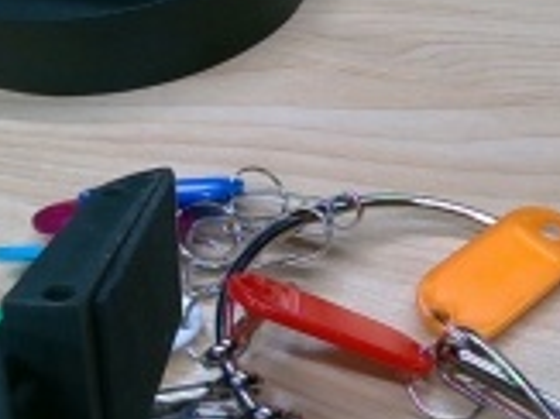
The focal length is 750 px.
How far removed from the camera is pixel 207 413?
14.4cm

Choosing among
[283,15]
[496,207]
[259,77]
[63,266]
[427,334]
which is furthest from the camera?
[283,15]

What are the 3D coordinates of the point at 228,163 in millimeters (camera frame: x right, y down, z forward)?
(-15, -14, 226)

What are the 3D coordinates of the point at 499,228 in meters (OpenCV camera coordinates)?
(0.054, 0.005, 0.181)

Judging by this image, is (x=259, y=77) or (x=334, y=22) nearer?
(x=259, y=77)

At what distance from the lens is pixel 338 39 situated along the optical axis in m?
0.269

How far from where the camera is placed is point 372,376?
16.6cm

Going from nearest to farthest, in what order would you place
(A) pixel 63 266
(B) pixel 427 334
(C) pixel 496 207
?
(A) pixel 63 266, (B) pixel 427 334, (C) pixel 496 207

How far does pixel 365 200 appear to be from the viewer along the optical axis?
0.197m

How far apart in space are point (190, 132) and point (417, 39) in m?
0.089

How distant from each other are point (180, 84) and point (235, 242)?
90 mm

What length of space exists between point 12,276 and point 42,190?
0.112ft

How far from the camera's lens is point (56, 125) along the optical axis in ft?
0.823

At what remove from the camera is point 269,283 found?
16.3 centimetres

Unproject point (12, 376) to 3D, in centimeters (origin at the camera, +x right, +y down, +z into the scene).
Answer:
(-2.6, 1.6, 7.4)

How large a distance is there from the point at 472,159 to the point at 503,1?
0.094 metres

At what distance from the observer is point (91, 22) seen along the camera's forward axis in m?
0.240

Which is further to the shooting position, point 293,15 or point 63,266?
point 293,15

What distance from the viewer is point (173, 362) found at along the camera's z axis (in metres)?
0.172

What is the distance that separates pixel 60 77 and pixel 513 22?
16.1cm

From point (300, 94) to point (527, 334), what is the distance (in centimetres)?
11.5

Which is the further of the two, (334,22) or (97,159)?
(334,22)

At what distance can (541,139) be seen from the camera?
217 millimetres
